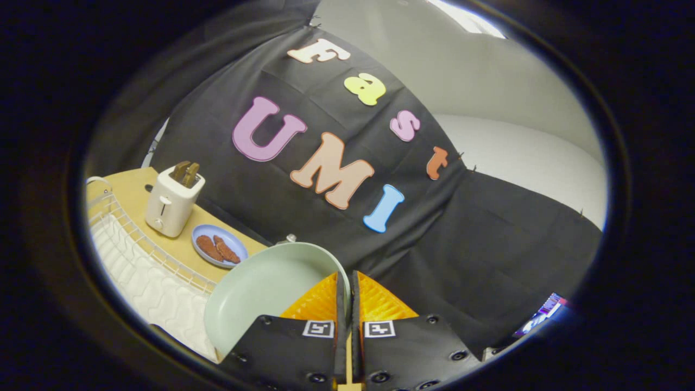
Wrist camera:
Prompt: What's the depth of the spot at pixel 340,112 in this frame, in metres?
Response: It's 0.816 metres away.

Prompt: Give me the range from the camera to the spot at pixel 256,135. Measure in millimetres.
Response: Roughly 677 millimetres from the viewpoint.

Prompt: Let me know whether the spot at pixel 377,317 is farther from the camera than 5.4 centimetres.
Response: yes

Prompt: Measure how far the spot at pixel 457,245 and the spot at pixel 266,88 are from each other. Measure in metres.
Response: Looks like 1.559 metres.

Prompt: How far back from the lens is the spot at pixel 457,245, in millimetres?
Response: Close to 1022 millimetres.

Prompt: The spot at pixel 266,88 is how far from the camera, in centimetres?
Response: About 62.5 centimetres from the camera.

